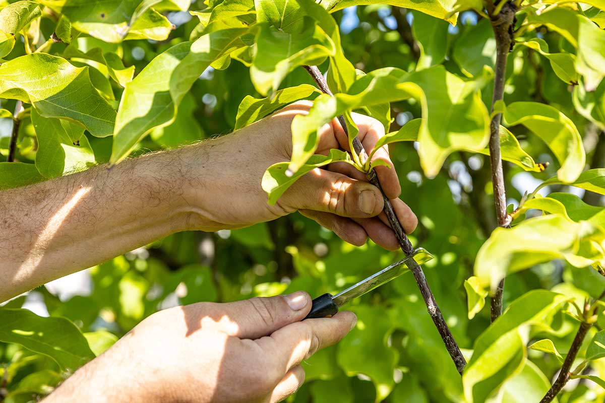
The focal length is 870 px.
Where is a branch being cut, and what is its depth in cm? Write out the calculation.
Position in the image: (401, 240)
Edge pixels: (314, 66), (462, 373)
Size in pixels = √((462 - 314)² + (373 - 66)²) = 341 px
Real size ≈ 24.1 cm
Distance = focal length × real size / size in pixels = 870 × 24.1 / 341 = 61.5 cm
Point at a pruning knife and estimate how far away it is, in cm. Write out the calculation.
Position in the image: (365, 285)
Edge pixels: (305, 318), (428, 252)
Size in pixels = √((428 - 305)² + (318 - 252)²) = 140 px
Real size ≈ 11.1 cm
Distance = focal length × real size / size in pixels = 870 × 11.1 / 140 = 69.0 cm
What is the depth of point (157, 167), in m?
0.744
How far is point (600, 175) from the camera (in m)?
0.574
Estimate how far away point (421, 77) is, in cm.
48.5
